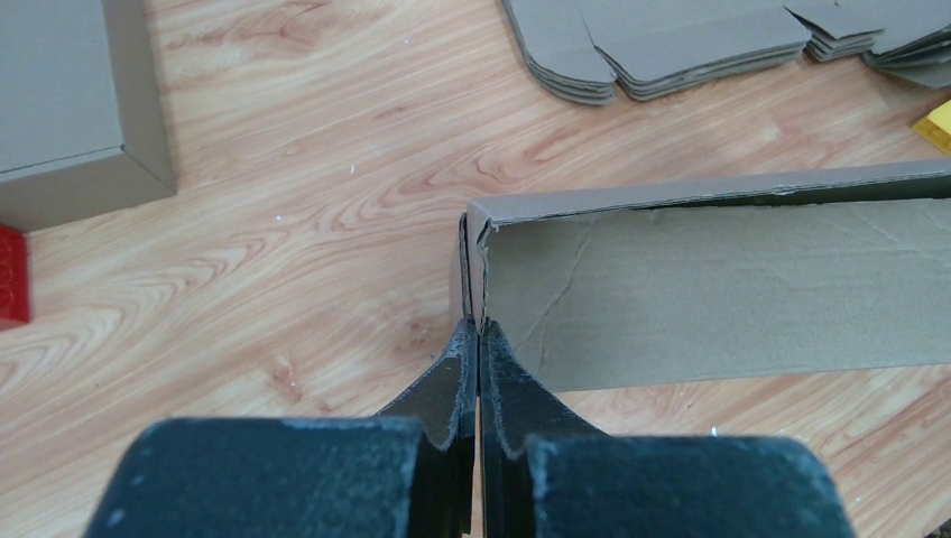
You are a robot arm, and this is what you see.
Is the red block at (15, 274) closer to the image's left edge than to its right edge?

Yes

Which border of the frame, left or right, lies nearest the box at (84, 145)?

Left

